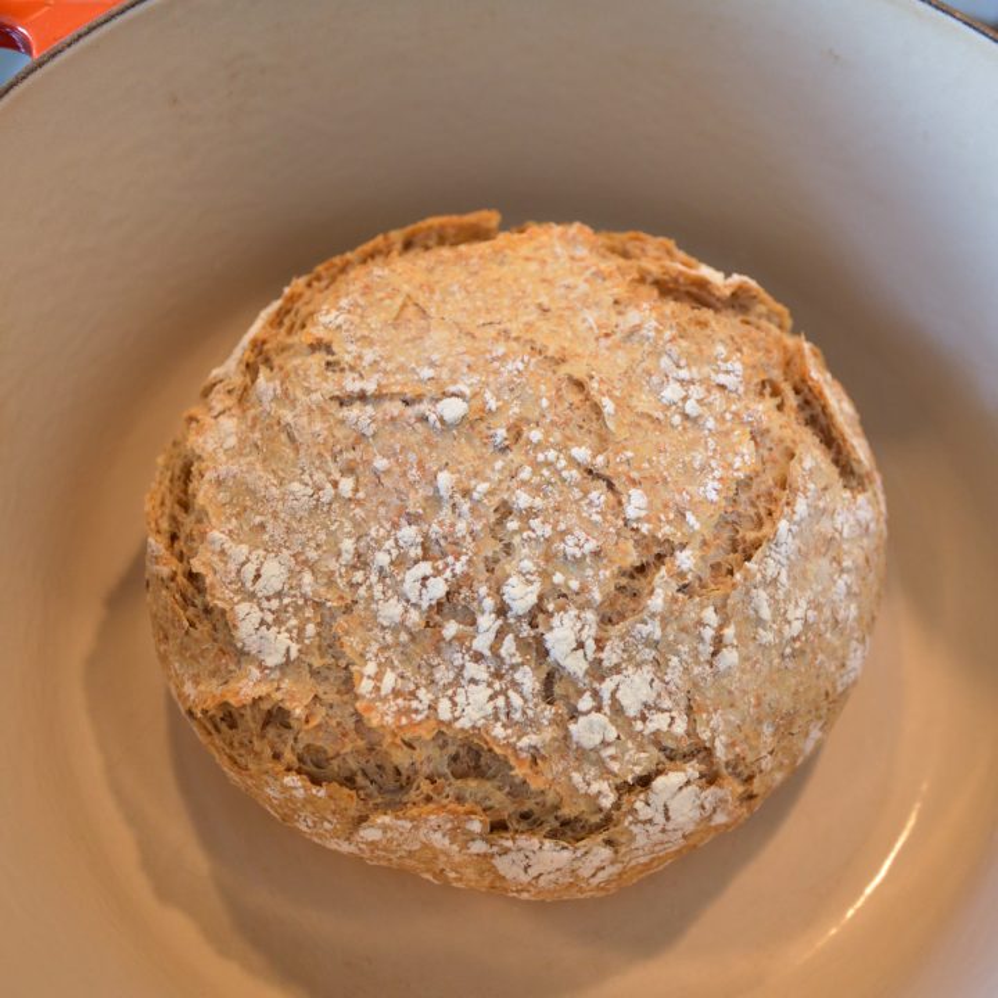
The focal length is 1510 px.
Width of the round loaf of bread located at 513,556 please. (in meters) 0.190 meters
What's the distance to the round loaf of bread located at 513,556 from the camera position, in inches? 15.2 inches
